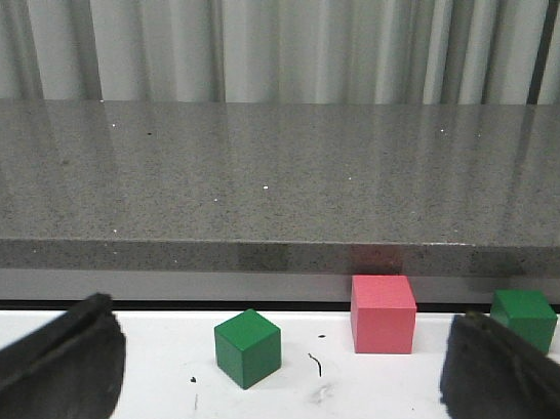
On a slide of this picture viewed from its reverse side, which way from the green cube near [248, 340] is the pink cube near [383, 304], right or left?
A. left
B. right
A. left
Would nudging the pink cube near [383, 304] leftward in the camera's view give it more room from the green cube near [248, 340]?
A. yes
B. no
B. no
